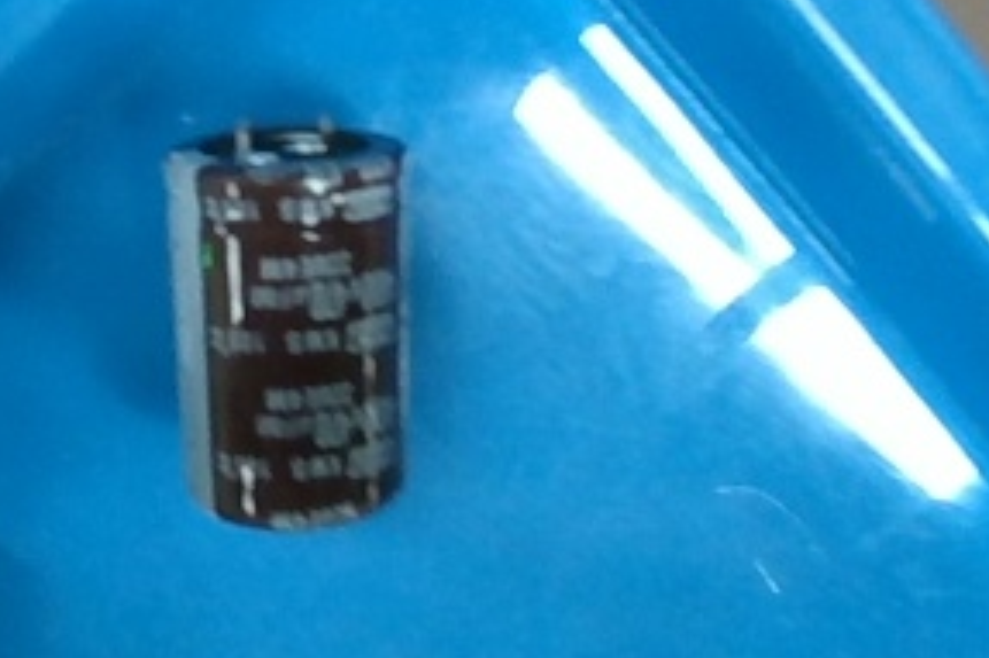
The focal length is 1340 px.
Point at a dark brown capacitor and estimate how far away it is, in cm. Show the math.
Position in the image: (284, 218)
Edges: (177, 325), (401, 325)
Size in pixels = 401 - 177 = 224 px
Physical size ≈ 2.7 cm
Distance = focal length * physical size / size in pixels = 1340 * 2.7 / 224 = 16.2 cm
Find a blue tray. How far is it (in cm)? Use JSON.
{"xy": [808, 408], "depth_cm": 19.6}
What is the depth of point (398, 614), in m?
0.200
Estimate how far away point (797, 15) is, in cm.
15.5
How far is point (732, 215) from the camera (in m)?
0.187
